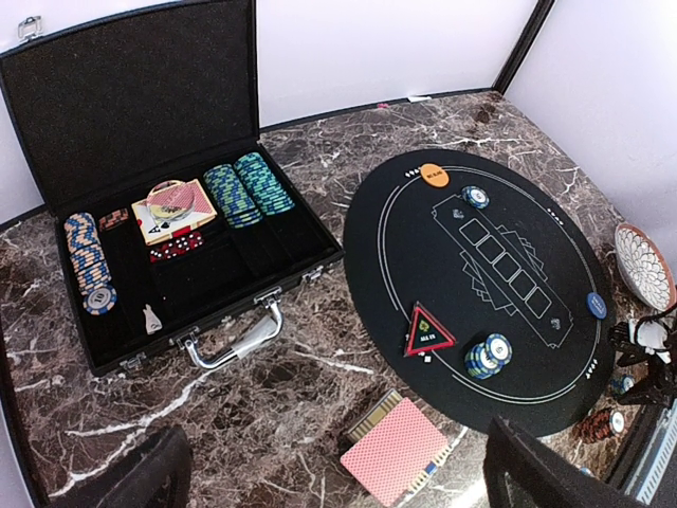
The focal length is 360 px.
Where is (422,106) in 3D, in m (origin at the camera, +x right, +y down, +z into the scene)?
(0.191, -0.304, 0.682)

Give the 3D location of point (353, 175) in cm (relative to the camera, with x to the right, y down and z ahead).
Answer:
(3.6, -11.8, 52.4)

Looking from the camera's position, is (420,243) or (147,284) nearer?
(147,284)

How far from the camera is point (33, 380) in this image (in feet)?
0.920

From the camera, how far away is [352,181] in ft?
1.696

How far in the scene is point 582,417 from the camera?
370 millimetres

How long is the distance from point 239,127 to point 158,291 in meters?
0.241

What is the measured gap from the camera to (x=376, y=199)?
1.652 feet

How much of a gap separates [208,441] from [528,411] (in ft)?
1.187

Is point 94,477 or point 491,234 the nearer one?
point 94,477

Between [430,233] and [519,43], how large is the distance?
69.9 centimetres

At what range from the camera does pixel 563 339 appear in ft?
1.421

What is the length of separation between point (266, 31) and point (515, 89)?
0.767 meters

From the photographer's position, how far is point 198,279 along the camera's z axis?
37.4 centimetres

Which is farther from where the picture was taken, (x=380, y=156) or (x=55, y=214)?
(x=380, y=156)

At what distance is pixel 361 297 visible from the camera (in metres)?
0.413

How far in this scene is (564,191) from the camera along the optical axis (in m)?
0.639

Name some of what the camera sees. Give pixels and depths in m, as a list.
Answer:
- open black case (159, 212): 0.390 m
- orange disc (434, 175): 0.557 m
- red triangle token (428, 331): 0.400 m
- blue disc (598, 305): 0.476 m
- red-backed card deck (394, 450): 0.295 m
